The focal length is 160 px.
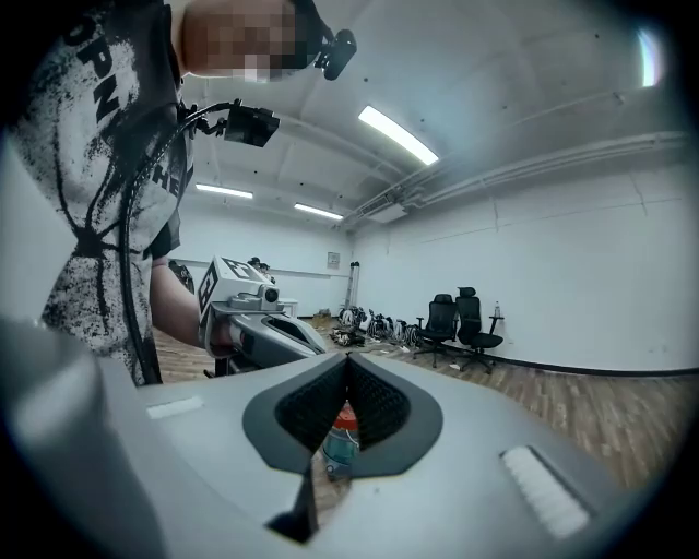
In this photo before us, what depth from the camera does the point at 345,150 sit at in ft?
8.073

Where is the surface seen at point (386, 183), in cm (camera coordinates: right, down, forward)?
(77.3, -190.5, 320.0)

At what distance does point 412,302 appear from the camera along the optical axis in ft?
11.577

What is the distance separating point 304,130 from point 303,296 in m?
4.332

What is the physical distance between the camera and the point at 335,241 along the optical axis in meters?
5.814

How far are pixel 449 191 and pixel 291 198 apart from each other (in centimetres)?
350.8

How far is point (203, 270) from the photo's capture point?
3662 mm

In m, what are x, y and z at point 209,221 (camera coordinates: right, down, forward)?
(-4.003, -1.504, 3.745)

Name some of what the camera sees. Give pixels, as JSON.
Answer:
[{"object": "vacuum cleaner", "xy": [340, 435]}]

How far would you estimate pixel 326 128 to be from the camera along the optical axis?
6.759ft

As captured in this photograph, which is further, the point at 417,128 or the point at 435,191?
the point at 435,191

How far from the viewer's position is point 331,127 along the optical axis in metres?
2.045

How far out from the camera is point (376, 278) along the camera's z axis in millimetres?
4728

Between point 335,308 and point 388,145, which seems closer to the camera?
point 388,145

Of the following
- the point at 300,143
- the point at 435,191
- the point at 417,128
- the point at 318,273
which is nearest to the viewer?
the point at 417,128

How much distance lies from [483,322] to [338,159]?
12.437ft

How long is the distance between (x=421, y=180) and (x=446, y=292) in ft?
7.388

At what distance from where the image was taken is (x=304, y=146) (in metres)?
2.382
